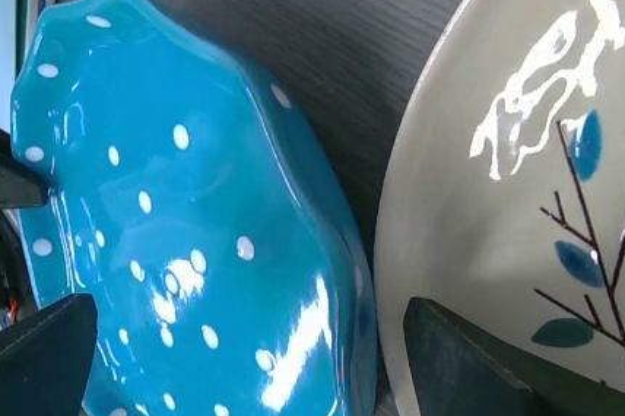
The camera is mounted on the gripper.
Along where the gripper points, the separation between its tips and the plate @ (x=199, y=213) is 0.046 m.
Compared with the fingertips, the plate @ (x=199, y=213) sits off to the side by 0.017 m left.
